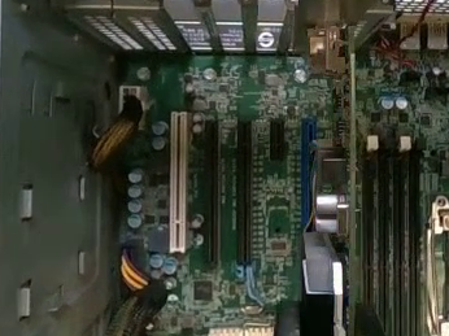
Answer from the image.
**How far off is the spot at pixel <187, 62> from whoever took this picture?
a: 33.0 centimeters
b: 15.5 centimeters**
a: 33.0 centimeters

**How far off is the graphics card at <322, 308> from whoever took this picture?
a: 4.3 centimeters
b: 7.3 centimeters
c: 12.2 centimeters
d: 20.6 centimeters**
c: 12.2 centimeters

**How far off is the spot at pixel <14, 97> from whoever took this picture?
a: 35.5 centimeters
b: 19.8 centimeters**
b: 19.8 centimeters

